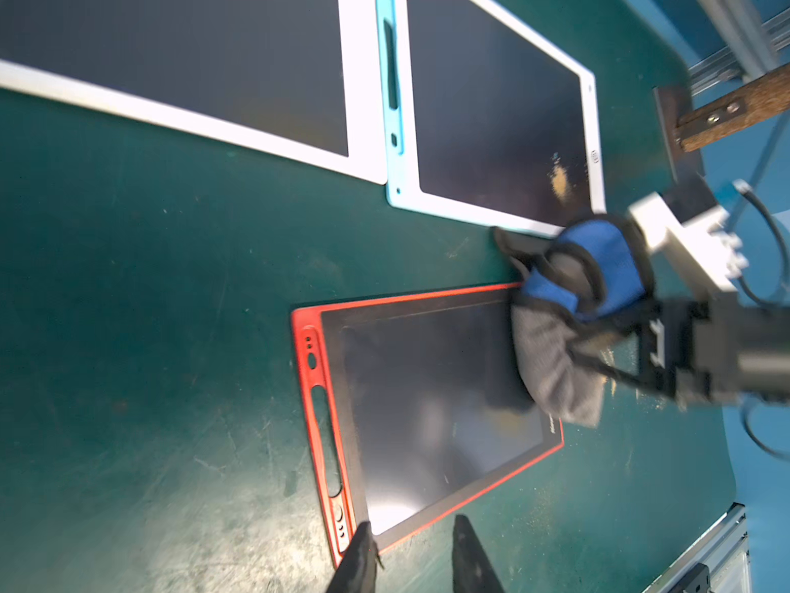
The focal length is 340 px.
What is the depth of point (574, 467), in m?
0.316
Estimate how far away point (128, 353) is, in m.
0.147
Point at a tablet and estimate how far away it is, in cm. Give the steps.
Location: (438, 423)
Edge pixels: (406, 296), (451, 511)
Span in the image = sqrt((451 - 406)^2 + (511 - 296)^2) = 220 px
Real span: about 14.1 cm
Depth = focal length * real span / span in the image = 340 * 14.1 / 220 = 21.8 cm
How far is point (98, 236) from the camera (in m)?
0.144
